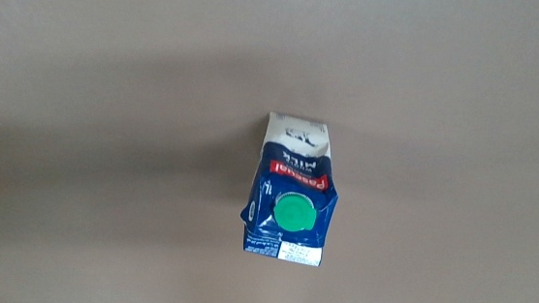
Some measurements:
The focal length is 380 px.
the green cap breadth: 1.4 inches
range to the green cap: 12.4 inches
